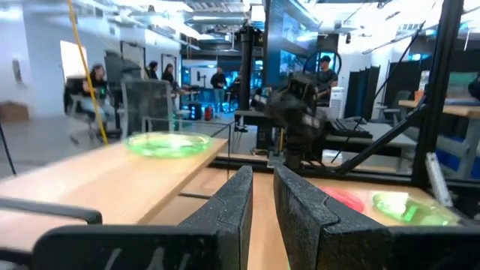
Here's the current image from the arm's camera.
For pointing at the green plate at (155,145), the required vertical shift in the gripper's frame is down.
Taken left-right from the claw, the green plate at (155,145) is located 175 mm left.
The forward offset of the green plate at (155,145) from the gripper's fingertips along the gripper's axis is 330 mm.
